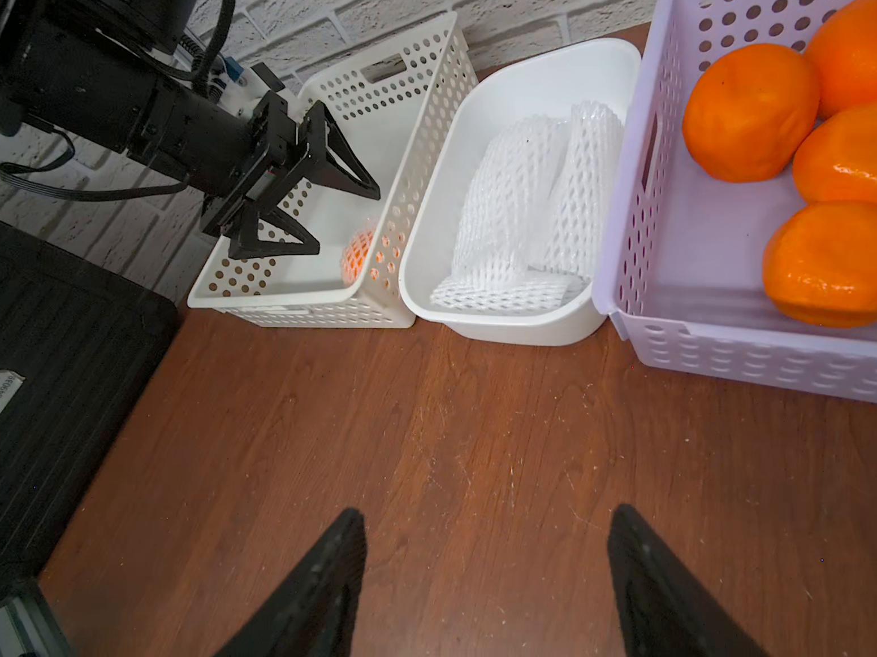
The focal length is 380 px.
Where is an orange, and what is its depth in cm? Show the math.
Location: (750, 114)
Edge pixels: (701, 77), (798, 145)
Apparent size = sqrt((798 - 701)^2 + (145 - 77)^2) = 118 px
True size ≈ 6.9 cm
Depth = focal length * true size / apparent size = 380 * 6.9 / 118 = 22.2 cm
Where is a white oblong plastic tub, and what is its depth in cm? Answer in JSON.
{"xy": [592, 69], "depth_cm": 32.6}
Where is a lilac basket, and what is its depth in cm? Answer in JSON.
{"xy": [682, 326], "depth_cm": 17.1}
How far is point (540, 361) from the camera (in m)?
0.280
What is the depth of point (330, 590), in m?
0.075
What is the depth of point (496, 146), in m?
0.357
